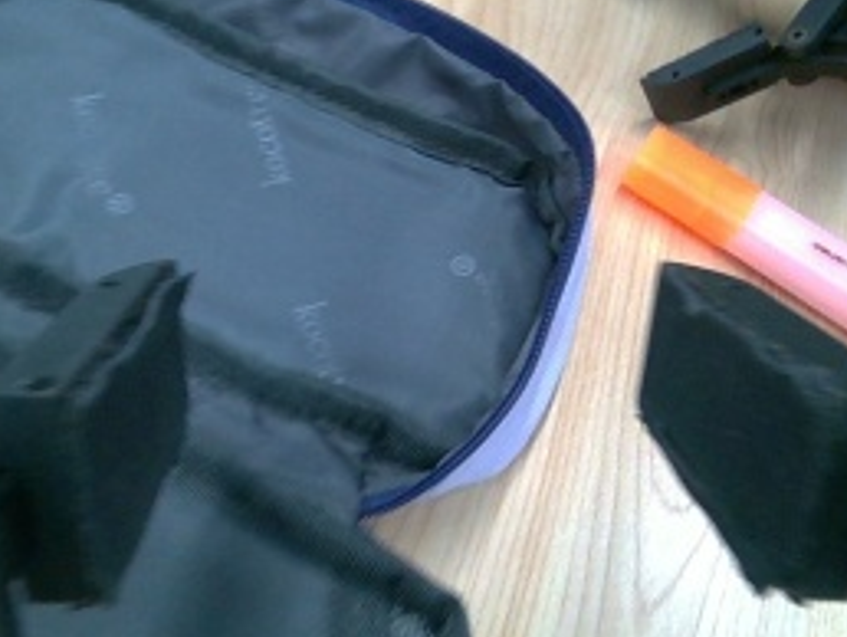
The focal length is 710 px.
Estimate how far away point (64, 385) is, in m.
0.071
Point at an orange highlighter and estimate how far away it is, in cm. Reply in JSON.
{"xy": [717, 201], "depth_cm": 22.0}
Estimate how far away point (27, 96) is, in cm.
20.1
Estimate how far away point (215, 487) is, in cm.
13.2
